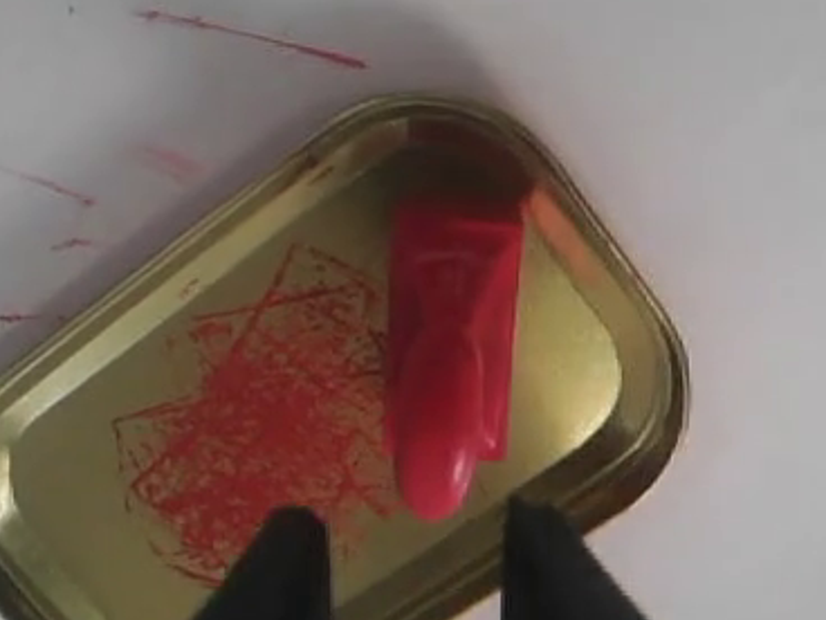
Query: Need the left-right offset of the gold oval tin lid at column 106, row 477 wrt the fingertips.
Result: left: 5.8 centimetres
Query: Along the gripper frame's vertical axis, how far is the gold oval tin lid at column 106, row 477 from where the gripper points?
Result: down: 3.6 centimetres
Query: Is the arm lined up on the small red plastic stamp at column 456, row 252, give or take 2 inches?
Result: yes
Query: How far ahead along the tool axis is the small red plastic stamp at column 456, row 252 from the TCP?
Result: 6.3 centimetres
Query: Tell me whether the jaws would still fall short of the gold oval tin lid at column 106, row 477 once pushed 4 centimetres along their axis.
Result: yes
